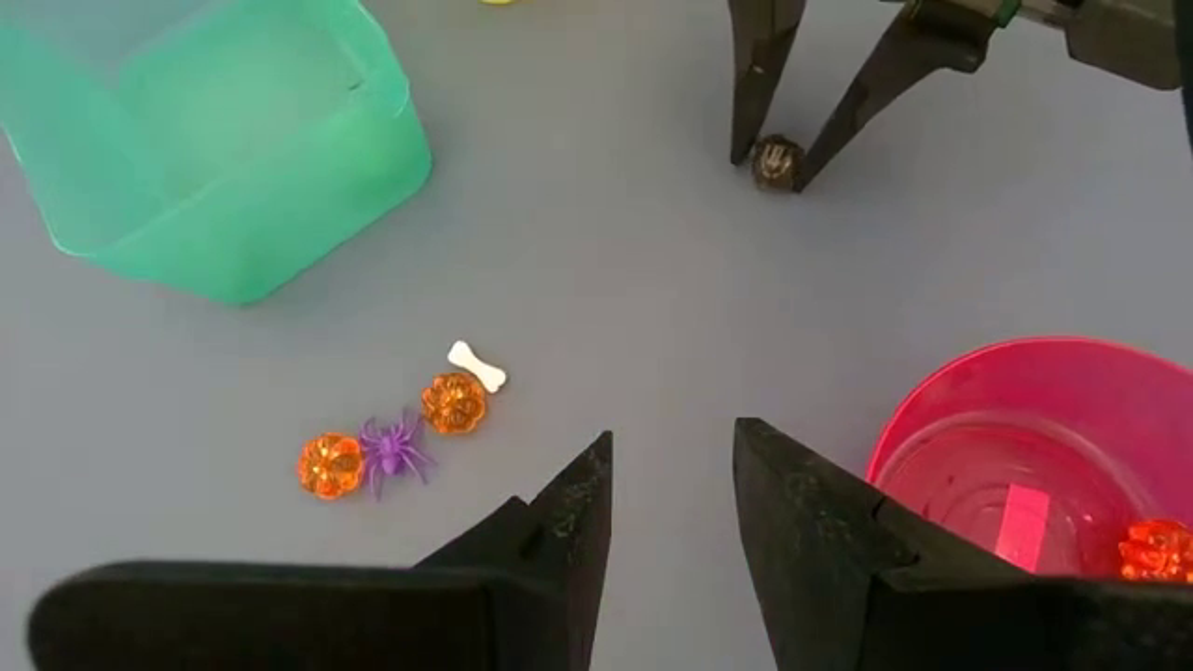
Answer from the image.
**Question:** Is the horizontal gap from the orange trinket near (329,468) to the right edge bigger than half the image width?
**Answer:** yes

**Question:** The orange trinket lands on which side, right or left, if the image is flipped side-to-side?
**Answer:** right

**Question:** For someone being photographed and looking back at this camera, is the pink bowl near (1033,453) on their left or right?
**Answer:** left

